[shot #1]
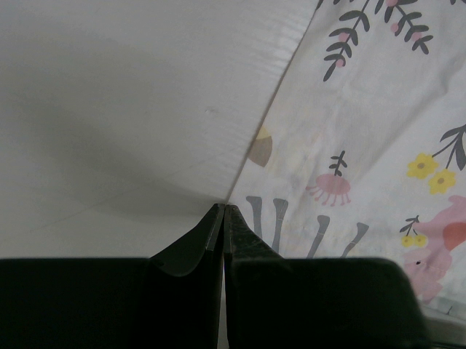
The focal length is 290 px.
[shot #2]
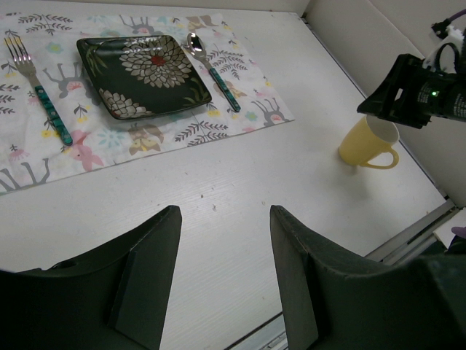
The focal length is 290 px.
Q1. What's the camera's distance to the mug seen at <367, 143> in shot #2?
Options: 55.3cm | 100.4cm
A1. 55.3cm

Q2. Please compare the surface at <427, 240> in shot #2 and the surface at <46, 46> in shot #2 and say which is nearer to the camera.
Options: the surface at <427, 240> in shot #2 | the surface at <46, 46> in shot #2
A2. the surface at <46, 46> in shot #2

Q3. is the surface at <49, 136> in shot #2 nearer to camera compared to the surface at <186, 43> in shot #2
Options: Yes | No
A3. Yes

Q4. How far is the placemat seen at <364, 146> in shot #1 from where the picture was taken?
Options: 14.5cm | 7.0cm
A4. 14.5cm

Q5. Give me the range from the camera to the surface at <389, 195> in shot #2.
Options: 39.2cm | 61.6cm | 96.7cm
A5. 61.6cm

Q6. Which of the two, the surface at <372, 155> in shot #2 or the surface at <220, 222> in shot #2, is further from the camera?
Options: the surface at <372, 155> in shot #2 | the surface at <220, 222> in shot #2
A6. the surface at <372, 155> in shot #2

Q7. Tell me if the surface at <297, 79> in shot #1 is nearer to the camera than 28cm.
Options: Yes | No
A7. Yes

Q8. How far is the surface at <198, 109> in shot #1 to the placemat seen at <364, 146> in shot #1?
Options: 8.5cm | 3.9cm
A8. 8.5cm

